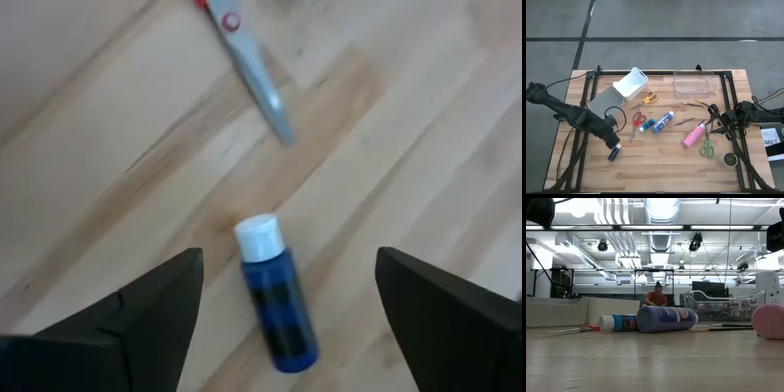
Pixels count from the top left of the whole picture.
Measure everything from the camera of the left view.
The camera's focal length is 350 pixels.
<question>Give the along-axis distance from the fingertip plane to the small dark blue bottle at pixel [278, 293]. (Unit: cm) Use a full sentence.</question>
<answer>Projected onto the approach axis, the distance from the fingertips to the small dark blue bottle at pixel [278, 293] comes to 8.1 centimetres.</answer>
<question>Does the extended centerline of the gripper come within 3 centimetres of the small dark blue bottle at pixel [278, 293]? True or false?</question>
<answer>False</answer>
